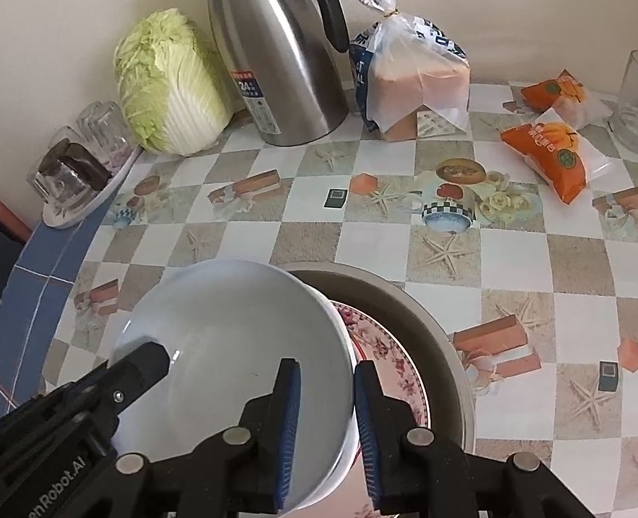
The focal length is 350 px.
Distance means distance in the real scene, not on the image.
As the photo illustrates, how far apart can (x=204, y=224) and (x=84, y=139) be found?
1.289 ft

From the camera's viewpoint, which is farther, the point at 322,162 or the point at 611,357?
the point at 322,162

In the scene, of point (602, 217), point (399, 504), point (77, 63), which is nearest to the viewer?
point (399, 504)

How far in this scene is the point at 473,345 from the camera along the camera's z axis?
25.1 centimetres

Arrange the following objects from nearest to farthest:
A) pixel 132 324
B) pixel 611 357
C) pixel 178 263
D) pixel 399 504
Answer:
pixel 399 504, pixel 132 324, pixel 611 357, pixel 178 263

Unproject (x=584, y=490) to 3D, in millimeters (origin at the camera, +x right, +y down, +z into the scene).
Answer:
(200, 169, 161)

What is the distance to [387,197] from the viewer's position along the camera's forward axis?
0.348m

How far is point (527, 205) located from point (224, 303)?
0.295 metres

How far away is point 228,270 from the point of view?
0.490 ft

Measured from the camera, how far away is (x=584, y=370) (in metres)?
0.210

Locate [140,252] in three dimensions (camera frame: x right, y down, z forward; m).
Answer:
(-0.229, -0.010, 0.409)

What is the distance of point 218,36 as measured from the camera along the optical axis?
1.081 ft

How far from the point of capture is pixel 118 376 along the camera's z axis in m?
0.125

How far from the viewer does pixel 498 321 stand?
25.4 cm

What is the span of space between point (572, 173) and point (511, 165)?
0.072m

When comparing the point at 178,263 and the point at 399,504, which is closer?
the point at 399,504

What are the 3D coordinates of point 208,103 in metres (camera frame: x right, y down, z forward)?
(-0.144, -0.205, 0.412)

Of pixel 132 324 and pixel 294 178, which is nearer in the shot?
pixel 132 324

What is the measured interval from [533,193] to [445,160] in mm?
102

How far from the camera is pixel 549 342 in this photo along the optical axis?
232 mm

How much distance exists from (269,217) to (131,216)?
232 mm

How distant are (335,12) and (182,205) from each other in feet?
0.975

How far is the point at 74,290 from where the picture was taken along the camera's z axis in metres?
0.415
